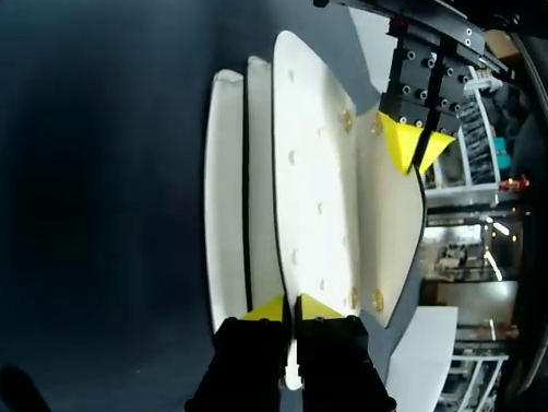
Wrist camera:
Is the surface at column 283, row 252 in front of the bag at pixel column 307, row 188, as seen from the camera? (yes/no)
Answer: yes
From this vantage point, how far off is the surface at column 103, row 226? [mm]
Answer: 94 mm
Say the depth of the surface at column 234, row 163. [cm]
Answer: 14.9 cm
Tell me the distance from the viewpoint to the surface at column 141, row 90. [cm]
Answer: 11.0 cm
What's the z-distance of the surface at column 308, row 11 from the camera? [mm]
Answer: 260 mm
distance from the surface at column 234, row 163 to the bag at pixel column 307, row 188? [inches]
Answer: 2.2 in
